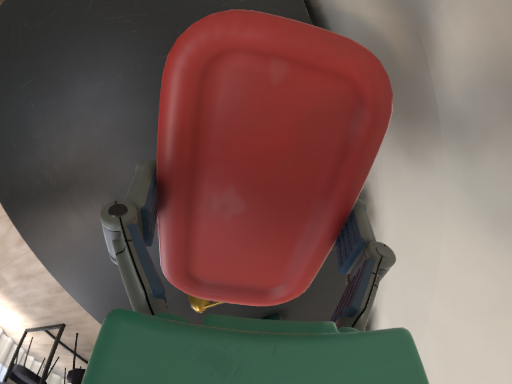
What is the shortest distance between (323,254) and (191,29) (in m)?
0.128

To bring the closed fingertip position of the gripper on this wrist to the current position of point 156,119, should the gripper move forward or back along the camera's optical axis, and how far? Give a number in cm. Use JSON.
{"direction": "forward", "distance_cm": 6.4}

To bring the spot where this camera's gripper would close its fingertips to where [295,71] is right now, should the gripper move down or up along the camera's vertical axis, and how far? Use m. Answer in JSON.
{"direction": "up", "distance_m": 0.051}

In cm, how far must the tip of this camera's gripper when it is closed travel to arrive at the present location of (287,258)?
4.1

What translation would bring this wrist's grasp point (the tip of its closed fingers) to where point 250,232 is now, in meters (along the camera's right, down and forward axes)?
(-0.002, 0.017, -0.001)

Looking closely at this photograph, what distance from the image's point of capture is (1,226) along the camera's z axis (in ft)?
3.067

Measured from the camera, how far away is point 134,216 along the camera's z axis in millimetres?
80

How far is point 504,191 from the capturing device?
76 millimetres

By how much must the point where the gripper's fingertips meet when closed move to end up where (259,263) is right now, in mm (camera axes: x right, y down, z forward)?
(3, 38, 12)

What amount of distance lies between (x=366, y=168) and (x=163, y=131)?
0.090m

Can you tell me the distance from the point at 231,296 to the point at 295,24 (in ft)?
0.513

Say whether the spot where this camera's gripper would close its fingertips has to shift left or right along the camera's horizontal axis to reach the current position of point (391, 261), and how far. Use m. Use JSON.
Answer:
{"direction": "right", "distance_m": 0.058}

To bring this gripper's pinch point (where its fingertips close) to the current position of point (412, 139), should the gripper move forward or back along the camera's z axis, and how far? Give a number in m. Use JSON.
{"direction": "forward", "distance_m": 0.020}

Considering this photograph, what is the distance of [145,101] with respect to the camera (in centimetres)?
18.3

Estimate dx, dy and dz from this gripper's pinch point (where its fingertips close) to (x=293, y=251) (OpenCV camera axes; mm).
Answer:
(23, 30, 7)

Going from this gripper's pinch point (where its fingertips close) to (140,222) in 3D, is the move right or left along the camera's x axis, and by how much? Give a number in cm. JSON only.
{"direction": "left", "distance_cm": 4.5}

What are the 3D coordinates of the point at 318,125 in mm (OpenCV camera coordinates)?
(26, -28, 96)

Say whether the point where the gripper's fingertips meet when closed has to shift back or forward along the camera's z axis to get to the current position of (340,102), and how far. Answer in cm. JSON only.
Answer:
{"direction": "back", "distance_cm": 3.7}

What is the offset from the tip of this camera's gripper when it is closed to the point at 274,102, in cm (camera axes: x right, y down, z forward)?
(0.8, -4.0, -3.6)

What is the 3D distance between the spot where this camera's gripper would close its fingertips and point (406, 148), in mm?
127
